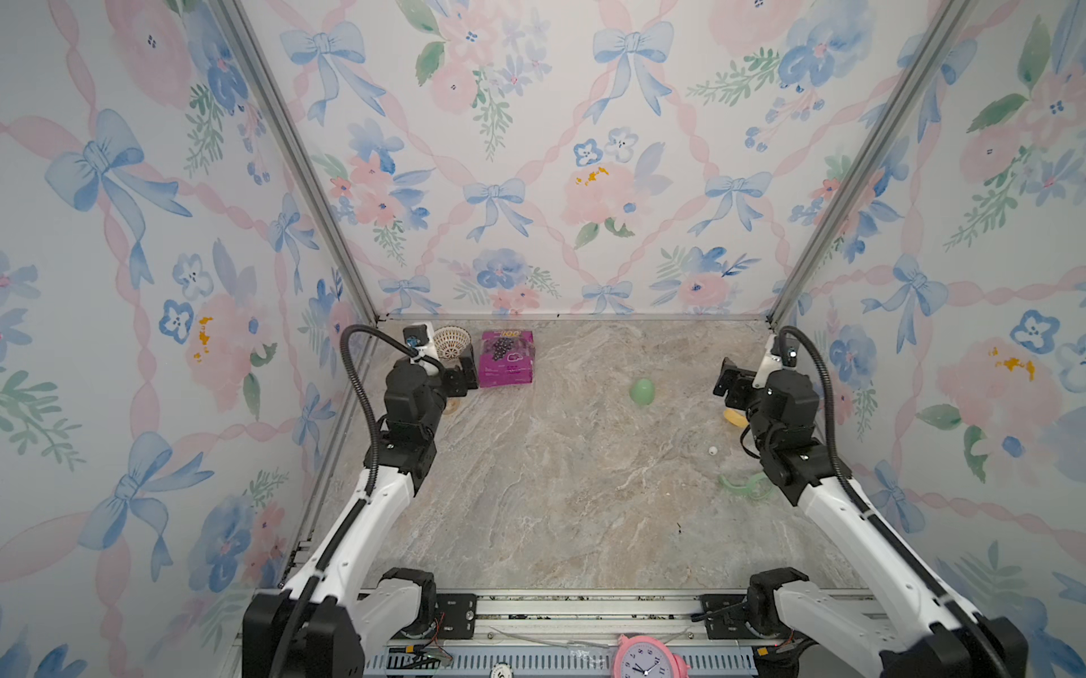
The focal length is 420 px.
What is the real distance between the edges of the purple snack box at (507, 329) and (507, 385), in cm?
15.3
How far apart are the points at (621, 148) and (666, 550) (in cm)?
84.0
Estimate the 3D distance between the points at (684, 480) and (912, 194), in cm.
71.7
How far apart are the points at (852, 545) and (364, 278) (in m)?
1.186
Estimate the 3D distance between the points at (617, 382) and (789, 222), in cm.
57.6
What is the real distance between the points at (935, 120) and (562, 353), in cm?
87.5
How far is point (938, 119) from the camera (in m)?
0.752
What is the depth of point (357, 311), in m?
1.207
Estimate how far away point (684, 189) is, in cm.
98.1
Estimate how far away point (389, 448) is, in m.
0.589
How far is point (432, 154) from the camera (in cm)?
92.0
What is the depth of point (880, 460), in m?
0.877
